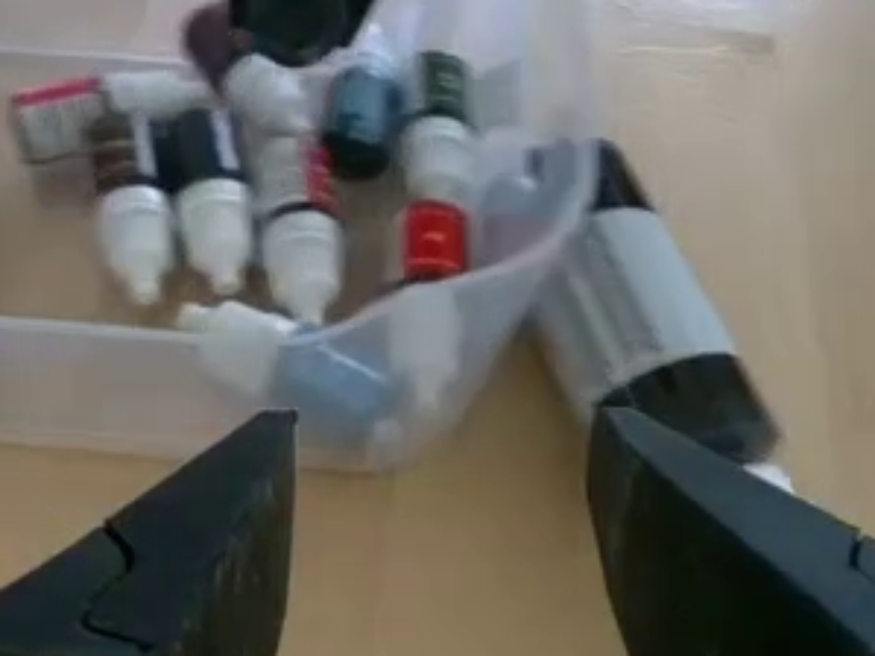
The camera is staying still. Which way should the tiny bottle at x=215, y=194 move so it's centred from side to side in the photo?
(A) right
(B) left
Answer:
A
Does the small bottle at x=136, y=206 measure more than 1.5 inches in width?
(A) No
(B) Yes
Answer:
A
